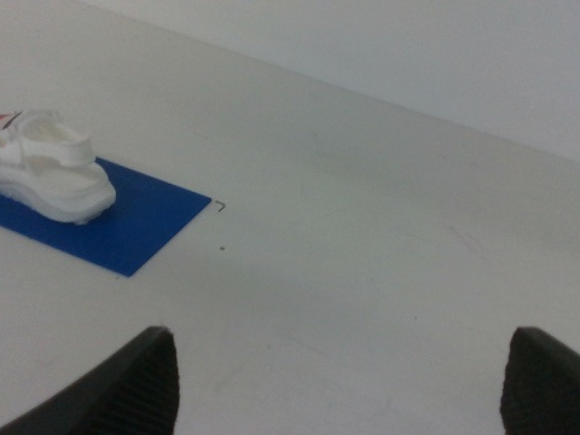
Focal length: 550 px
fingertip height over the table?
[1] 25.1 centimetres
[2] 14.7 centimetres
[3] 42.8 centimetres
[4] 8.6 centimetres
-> 2
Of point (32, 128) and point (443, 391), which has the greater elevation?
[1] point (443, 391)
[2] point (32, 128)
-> 2
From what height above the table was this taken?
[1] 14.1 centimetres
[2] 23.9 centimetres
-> 2
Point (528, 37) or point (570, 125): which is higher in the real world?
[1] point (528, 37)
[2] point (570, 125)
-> 1
